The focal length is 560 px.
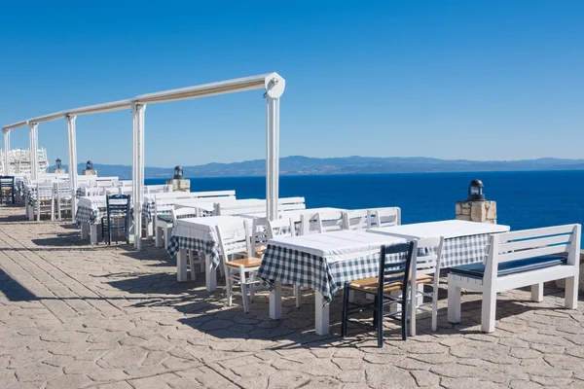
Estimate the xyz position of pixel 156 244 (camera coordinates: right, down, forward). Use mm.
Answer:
(-2428, 896, 10055)

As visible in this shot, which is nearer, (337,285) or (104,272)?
(337,285)

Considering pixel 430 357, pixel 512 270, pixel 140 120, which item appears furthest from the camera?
pixel 140 120

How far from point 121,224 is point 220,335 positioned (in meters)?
6.21

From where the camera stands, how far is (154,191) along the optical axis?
13328 mm

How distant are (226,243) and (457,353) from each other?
9.37 feet

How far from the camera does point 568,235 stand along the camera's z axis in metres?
5.84

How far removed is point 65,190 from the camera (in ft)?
46.0

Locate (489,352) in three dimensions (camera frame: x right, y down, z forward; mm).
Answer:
(1590, 1276, 4535)

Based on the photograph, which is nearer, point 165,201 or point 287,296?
point 287,296

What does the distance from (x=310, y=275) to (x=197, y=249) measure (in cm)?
215

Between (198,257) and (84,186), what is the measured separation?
7.82m

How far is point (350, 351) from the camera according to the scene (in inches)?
179

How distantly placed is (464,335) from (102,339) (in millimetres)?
3165

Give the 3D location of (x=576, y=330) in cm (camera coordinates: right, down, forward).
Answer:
(259, 124, 512)

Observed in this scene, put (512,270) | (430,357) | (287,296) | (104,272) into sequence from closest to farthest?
(430,357), (512,270), (287,296), (104,272)

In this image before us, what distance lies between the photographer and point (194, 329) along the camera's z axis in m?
5.17

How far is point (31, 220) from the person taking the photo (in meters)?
14.2

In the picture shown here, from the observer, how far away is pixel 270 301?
5520 millimetres

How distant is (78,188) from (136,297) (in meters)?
8.11

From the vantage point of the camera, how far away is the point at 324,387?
3826mm

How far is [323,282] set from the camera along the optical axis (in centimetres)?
477

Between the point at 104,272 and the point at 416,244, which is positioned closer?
the point at 416,244
